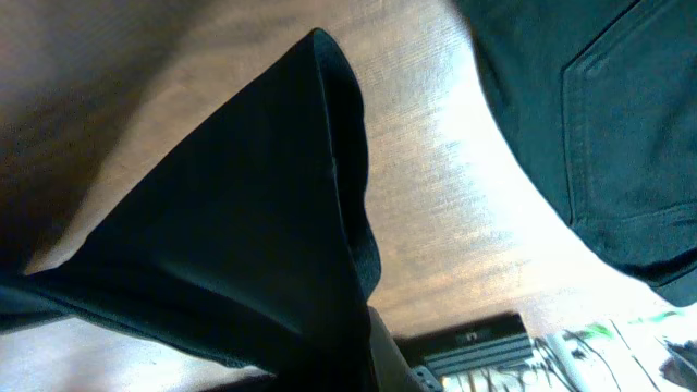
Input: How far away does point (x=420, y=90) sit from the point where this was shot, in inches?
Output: Point (x=420, y=90) sits about 7.4 in away.
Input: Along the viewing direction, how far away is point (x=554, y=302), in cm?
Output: 32.3 cm.
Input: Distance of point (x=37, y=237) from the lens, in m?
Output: The camera is 0.255 m from point (x=37, y=237).
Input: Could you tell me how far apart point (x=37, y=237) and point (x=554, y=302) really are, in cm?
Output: My estimate is 42.8 cm.
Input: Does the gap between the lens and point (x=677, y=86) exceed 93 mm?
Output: Yes
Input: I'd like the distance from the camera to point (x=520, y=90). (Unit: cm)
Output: Roughly 18.0 cm from the viewpoint.
